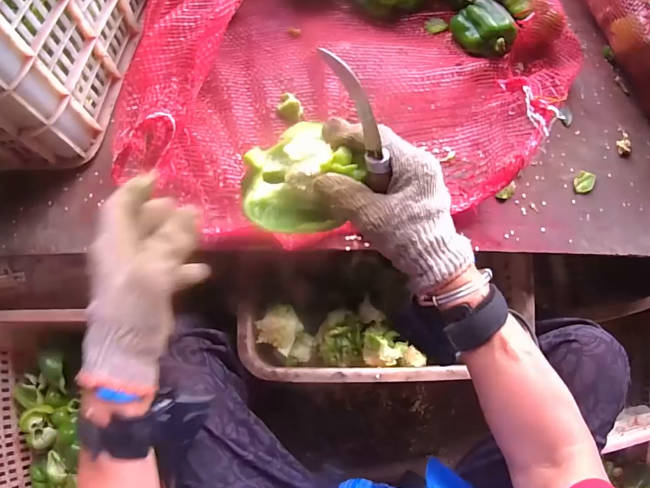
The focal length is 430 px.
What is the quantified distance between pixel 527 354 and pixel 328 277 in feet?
0.94

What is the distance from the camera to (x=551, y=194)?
17.81 inches

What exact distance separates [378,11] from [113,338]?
49.2 cm

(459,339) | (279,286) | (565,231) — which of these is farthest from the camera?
(279,286)

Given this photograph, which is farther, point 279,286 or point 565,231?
point 279,286

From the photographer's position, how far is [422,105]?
466 mm

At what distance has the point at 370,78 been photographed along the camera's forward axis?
0.47 meters

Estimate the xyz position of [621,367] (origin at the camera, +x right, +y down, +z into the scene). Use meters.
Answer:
(0.277, 0.106, 0.319)

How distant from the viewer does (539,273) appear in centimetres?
75.3

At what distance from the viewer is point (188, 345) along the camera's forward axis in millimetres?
363

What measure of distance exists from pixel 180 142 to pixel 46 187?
0.650 feet

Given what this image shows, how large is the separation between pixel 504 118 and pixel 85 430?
52.3cm

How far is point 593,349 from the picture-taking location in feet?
1.09

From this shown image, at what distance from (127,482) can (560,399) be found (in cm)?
31.9

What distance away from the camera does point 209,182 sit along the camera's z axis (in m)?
0.44

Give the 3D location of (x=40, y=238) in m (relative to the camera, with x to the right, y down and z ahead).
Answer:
(-0.341, -0.014, 0.437)

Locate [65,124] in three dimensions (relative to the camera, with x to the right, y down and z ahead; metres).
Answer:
(-0.279, -0.138, 0.395)

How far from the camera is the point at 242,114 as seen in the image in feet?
1.56

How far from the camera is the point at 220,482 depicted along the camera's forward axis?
1.091ft

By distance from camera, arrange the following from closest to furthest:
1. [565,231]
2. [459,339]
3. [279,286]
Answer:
1. [459,339]
2. [565,231]
3. [279,286]

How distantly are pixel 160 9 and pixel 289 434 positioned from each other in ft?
2.35

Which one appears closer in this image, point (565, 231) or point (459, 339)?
point (459, 339)
